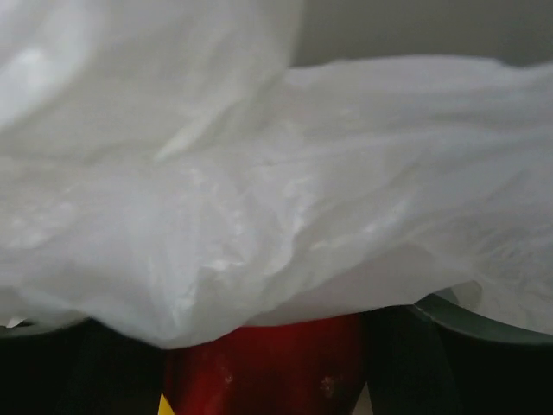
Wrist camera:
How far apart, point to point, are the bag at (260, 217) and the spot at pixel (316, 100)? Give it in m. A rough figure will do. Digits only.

0.06

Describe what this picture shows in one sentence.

A close-up of crumpled, translucent white plastic with a glossy red object partly visible below it, between dark shapes at the bottom edge.

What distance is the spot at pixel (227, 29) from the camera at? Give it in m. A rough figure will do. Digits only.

0.17

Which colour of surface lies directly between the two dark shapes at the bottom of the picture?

A shiny red surface lies between the two dark shapes.

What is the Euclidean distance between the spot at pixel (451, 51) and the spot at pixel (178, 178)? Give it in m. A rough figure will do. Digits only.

0.13

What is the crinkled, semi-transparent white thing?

A plastic bag

